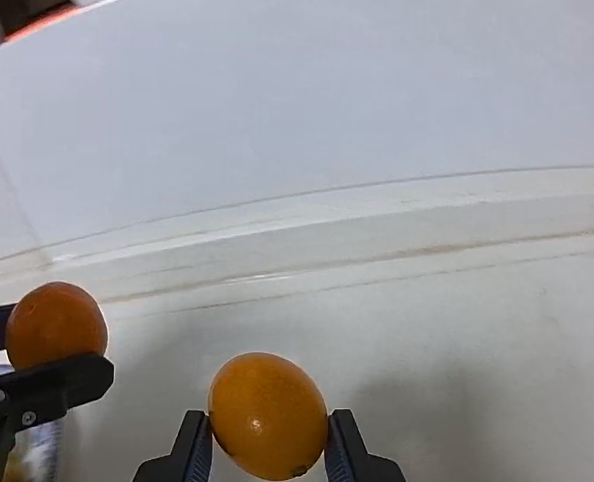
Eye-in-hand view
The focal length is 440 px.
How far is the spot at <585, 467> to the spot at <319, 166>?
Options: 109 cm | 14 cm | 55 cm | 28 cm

28 cm

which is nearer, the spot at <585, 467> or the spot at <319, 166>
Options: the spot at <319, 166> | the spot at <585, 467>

the spot at <585, 467>

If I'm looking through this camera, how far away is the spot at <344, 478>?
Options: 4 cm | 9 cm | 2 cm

9 cm

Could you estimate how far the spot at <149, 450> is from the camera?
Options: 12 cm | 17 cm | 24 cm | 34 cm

24 cm

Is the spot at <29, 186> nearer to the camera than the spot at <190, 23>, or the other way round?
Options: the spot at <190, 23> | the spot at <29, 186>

the spot at <190, 23>

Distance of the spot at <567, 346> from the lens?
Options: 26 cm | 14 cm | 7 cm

26 cm

